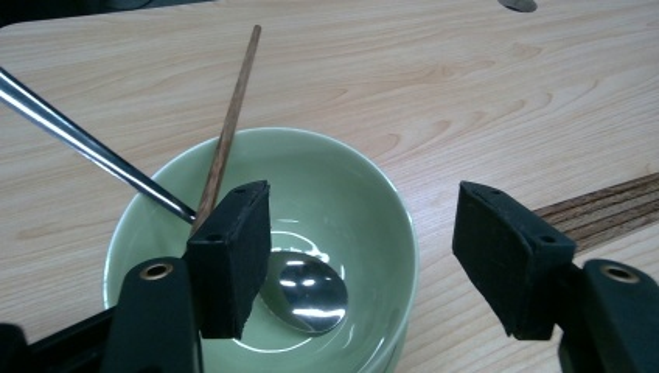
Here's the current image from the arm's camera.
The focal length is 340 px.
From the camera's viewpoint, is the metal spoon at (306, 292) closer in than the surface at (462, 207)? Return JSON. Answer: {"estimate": false}
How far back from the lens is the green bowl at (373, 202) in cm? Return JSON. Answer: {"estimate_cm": 16.3}
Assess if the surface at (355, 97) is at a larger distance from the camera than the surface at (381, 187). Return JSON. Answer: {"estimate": true}
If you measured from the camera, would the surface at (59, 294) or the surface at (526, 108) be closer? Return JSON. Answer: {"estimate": "surface at (59, 294)"}
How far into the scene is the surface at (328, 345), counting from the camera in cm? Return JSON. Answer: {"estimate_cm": 16.3}
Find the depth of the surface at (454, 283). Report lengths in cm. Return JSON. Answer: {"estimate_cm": 20.3}
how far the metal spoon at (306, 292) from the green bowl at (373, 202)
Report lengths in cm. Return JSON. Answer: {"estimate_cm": 5.4}
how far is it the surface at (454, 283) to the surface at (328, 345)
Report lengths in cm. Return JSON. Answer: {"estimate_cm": 8.8}
